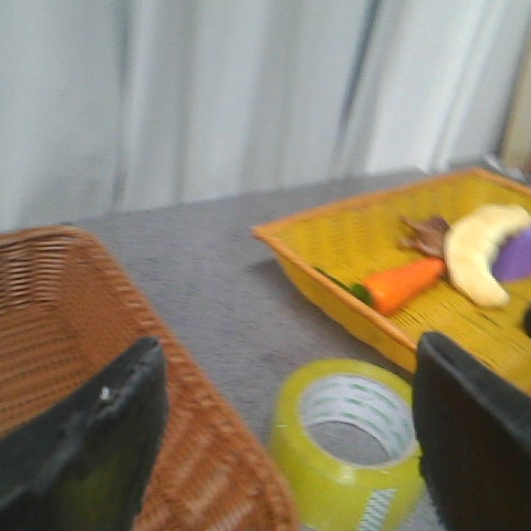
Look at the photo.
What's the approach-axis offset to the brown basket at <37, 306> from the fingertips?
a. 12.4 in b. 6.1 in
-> a.
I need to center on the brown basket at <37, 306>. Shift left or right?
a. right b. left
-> b.
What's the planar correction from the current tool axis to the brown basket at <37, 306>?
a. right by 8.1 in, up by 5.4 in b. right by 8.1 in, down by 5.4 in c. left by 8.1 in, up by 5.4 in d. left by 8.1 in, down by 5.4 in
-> d.
